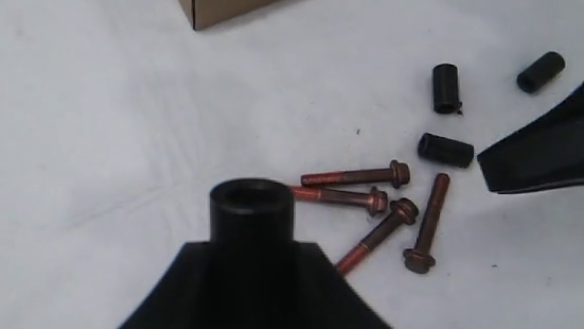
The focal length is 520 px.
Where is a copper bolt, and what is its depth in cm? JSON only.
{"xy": [404, 209], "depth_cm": 33.9}
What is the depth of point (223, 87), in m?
0.38
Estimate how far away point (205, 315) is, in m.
0.10
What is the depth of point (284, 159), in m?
0.36
